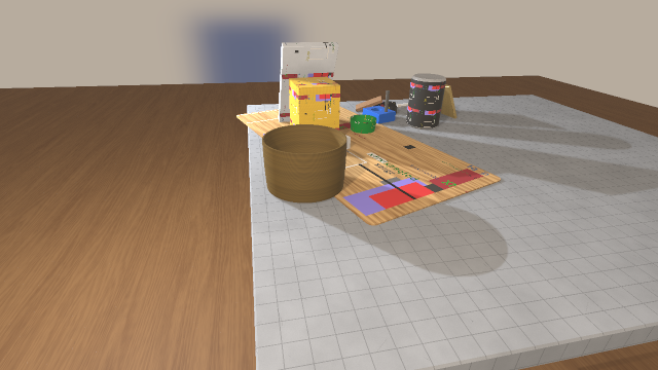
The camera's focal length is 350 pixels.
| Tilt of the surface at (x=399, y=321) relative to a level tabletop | 0° |
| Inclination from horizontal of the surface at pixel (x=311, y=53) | 64° |
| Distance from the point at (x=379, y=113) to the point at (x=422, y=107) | 9.6 centimetres |
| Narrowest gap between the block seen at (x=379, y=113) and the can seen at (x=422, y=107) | 2.6 centimetres |
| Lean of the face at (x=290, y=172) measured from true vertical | 1° |
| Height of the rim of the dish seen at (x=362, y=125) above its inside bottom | 2.3 centimetres |
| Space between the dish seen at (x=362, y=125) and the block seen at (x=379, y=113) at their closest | 2.8 centimetres |
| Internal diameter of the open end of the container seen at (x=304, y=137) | 11.8 centimetres |
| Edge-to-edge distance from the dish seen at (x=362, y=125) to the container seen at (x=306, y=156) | 19.3 centimetres |
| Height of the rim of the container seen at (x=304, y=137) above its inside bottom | 6.9 centimetres |
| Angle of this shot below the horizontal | 28° |
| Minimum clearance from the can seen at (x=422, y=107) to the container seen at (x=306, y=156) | 29.9 centimetres |
